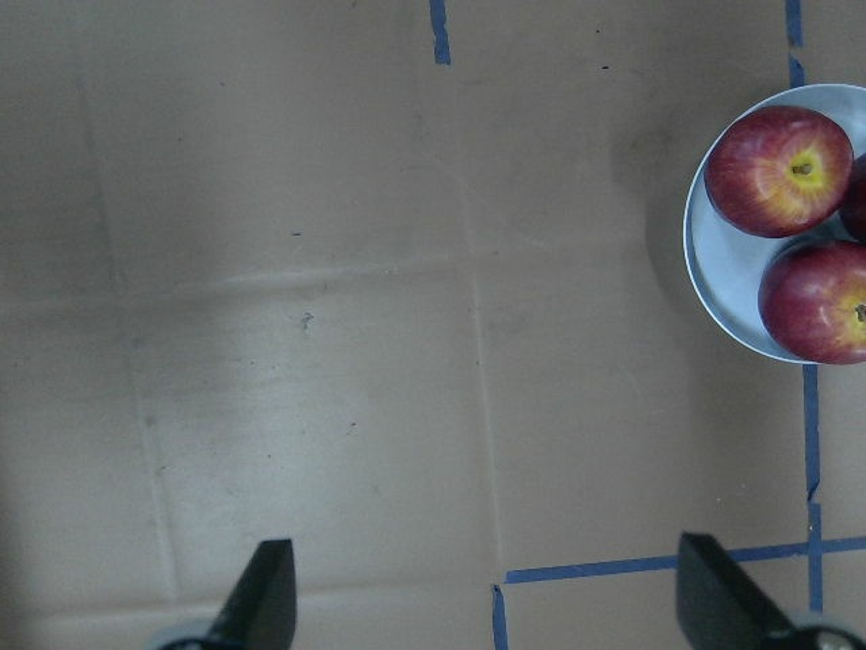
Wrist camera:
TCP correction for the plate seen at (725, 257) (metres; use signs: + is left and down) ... [-0.19, -0.08]
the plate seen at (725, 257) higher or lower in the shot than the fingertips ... higher
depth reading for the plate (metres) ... 0.43
